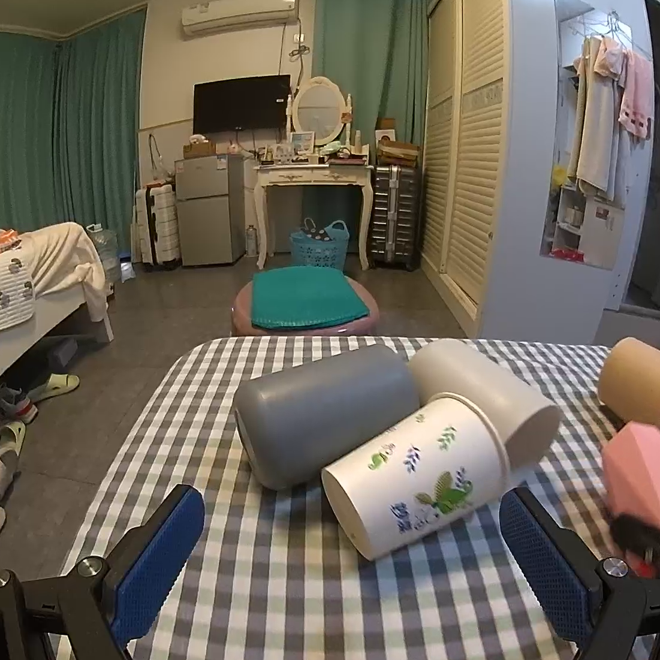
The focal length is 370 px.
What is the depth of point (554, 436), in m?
0.219
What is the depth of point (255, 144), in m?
2.266
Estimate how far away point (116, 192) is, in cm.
241.7
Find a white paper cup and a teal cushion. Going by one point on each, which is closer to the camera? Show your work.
White paper cup: at (425, 473), depth ≈ 16.7 cm
Teal cushion: at (292, 298), depth ≈ 61.6 cm
Depths: 16.7 < 61.6
Answer: white paper cup
